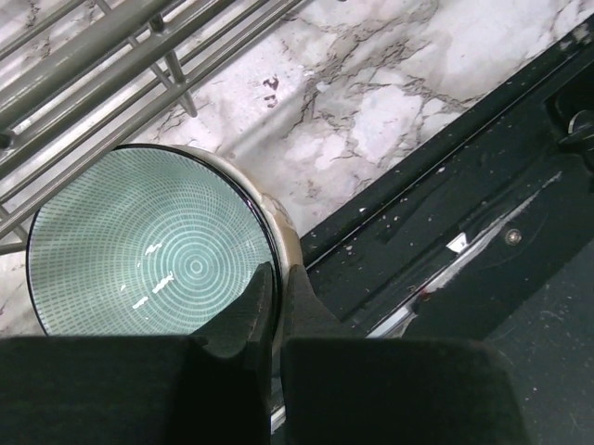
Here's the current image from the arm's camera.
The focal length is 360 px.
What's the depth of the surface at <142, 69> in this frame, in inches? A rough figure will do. 4 inches
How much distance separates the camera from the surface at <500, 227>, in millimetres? 268 millimetres
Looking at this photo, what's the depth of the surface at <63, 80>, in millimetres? 80 millimetres
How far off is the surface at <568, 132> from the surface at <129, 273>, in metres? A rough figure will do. 0.32 metres
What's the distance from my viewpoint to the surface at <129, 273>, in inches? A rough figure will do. 7 inches
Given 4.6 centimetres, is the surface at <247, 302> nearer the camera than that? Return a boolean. False
